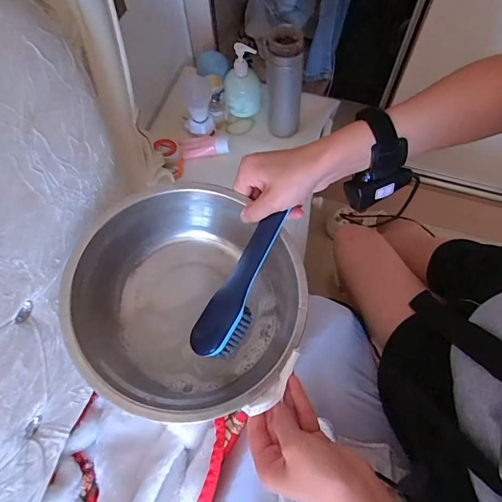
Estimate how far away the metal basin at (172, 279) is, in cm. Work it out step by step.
Endpoints: (59, 303), (307, 303)
Physical size: about 25.4 cm
Size in the image = 307 - 59 = 248 px
Focal length: about 390 px
Distance from the camera = focal length * physical size / size in the image = 390 * 25.4 / 248 = 39.9 cm
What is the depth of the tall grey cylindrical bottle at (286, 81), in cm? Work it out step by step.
Endpoints: (284, 25), (284, 138)
Physical size: about 21.0 cm
Size in the image = 138 - 25 = 113 px
Distance from the camera = focal length * physical size / size in the image = 390 * 21.0 / 113 = 72.5 cm
